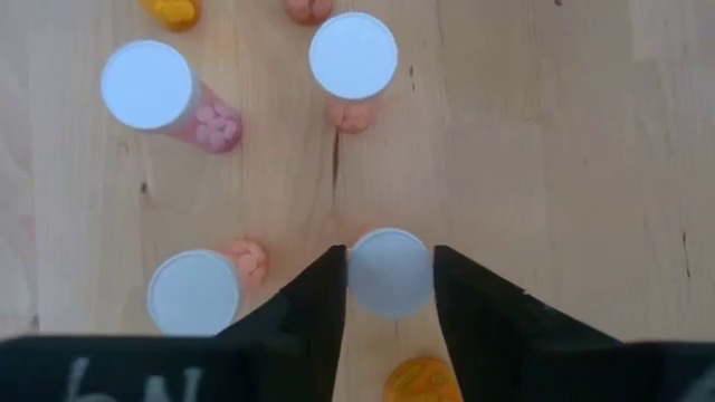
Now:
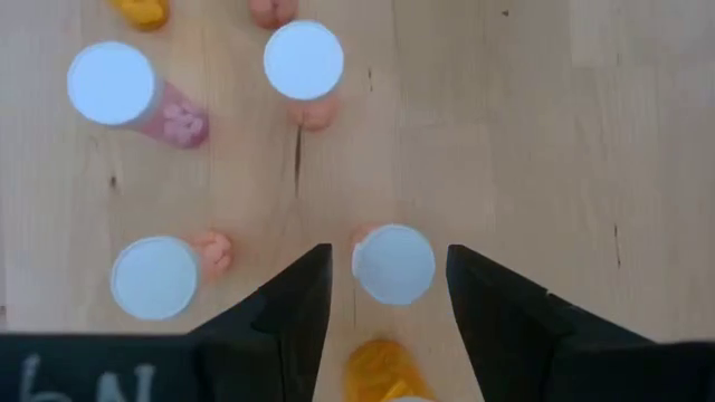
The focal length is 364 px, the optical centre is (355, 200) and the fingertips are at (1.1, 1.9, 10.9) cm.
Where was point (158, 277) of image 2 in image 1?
[197, 293]
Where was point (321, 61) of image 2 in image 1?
[372, 57]
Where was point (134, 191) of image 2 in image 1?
[166, 198]
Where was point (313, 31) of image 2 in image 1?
[364, 24]
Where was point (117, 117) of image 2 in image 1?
[152, 122]
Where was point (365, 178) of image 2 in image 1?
[408, 183]
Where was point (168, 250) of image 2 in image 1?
[208, 264]
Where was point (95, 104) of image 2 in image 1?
[131, 107]
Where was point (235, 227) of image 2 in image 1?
[269, 236]
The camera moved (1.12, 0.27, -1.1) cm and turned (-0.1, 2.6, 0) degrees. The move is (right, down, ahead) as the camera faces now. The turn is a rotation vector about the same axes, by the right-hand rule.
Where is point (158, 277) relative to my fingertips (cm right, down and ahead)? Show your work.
Same point in image 1: (197, 293)
Lens distortion: small
Without the rotation = (197, 293) rotated by (0.1, -2.6, 0) degrees = (177, 294)
Shift in x = 177 - 158 = 19 px
Pixels from centre = 177 - 355 = -178 px
Depth = (focal length * move right - pixels from centre * move ahead) / shift = (364 * 1.12 - (-178) * (-1.1)) / 19 = (407.68 - 195.8) / 19 = 211.88 / 19 = 11.2 cm
Right of the camera = (x - centre x) * depth / focal length = (158 - 355) * 11.2 / 364 = -6.1 cm
Down from the camera = (y - centre y) * depth / focal length = (277 - 200) * 11.2 / 364 = 2.4 cm
Offset = (right, down, depth) - fingertips = (-6.1, 2.4, 11.2) - (1.1, 1.9, 10.9) = (-7.2, 0.5, 0.3) cm
Would closing now pinch that exact spot? no
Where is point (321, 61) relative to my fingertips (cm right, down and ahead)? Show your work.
Same point in image 1: (372, 57)
Lens distortion: small
Without the rotation = (372, 57) rotated by (0.1, -2.6, 0) degrees = (355, 56)
Shift in x = 355 - 321 = 34 px
Pixels from centre = 355 - 355 = 0 px
Depth = (focal length * move right - pixels from centre * move ahead) / shift = (364 * 1.12 - 0 * (-1.1)) / 34 = (407.68 - 0) / 34 = 407.68 / 34 = 12.0 cm
Right of the camera = (x - centre x) * depth / focal length = (321 - 355) * 12.0 / 364 = -1.1 cm
Down from the camera = (y - centre y) * depth / focal length = (61 - 200) * 12.0 / 364 = -4.6 cm
Offset = (right, down, depth) - fingertips = (-1.1, -4.6, 12.0) - (1.1, 1.9, 10.9) = (-2.2, -6.5, 1.1) cm
Would closing now pinch that exact spot? no
